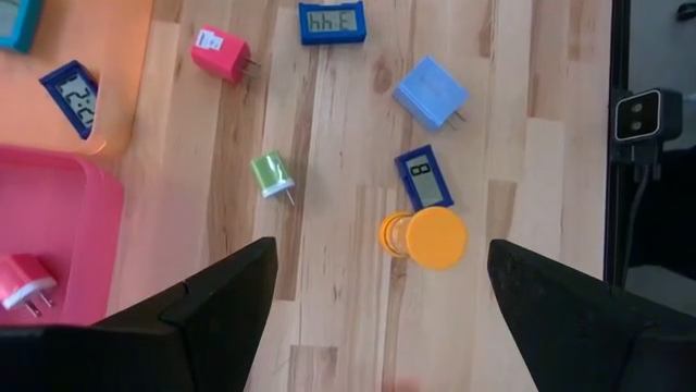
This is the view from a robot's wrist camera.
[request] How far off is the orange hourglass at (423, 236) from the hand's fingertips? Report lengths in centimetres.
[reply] I'd put it at 14.1 centimetres.
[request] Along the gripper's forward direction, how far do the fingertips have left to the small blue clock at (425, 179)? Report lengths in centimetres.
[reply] 22.7 centimetres.
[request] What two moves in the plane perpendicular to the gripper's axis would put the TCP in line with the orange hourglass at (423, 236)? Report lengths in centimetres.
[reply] The in-plane displacement from the gripper axis to the orange hourglass at (423, 236) amounts to 4.0 centimetres to the right and 5.2 centimetres down.
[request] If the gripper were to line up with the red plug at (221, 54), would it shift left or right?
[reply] Hmm, left.
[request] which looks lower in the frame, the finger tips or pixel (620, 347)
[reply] In the frame, pixel (620, 347) appears lower than the finger tips.
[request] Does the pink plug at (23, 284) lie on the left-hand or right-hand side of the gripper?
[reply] I'd say left.
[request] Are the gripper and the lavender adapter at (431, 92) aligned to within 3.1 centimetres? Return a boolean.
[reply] False
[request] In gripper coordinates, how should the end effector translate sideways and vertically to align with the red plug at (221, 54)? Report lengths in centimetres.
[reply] In the gripper frame, pointing the fingers straight at the red plug at (221, 54) calls for a shift of 12.1 centimetres to the left and 6.9 centimetres up.
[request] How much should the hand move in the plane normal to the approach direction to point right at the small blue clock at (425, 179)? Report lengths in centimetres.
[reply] The gripper should go 6.1 centimetres to the right and 4.1 centimetres down.
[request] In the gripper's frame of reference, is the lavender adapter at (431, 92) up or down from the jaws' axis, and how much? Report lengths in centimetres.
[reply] The up/down offset of the lavender adapter at (431, 92) from the tool axis, in the gripper's frame, is 3.7 centimetres up.
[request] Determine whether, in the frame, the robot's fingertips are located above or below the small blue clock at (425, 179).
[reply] In the frame, the robot's fingertips are below the small blue clock at (425, 179).
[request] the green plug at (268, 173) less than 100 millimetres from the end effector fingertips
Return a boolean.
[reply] False
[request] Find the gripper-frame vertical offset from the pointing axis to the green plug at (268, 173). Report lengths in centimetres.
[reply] The up/down move of the end effector in its own frame that lines it up with the green plug at (268, 173) is 2.7 centimetres down.
